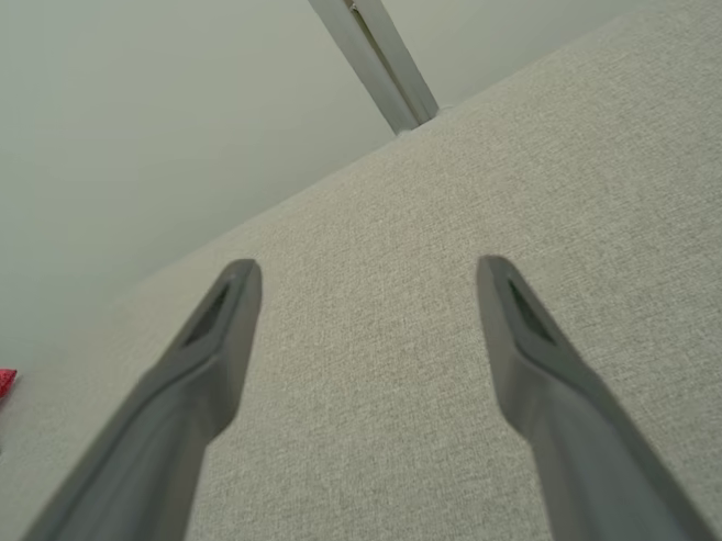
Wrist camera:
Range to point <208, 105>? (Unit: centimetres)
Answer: The depth is 75.0 centimetres.
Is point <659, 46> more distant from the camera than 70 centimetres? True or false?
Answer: false
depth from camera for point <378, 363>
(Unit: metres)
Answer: Approximately 0.284 metres.
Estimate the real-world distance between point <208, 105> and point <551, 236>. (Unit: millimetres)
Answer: Straight line: 607 millimetres.
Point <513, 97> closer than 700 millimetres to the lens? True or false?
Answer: true
